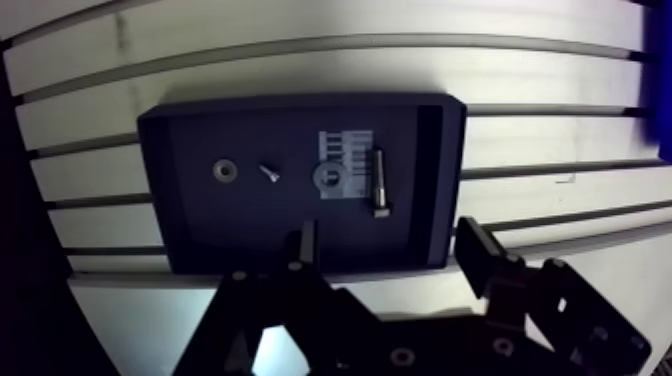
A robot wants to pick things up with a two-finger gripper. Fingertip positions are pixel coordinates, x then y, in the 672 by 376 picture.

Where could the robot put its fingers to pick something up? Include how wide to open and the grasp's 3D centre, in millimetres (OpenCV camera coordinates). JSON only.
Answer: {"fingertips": [[378, 222], [379, 134]], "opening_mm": 66, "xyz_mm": [40, -8, 264]}

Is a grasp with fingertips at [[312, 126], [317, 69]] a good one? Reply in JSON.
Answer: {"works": true}

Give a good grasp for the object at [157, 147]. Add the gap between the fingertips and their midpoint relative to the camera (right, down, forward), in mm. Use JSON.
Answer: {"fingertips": [[298, 79], [300, 118]], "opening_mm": 26, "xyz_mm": [-14, -59, 239]}

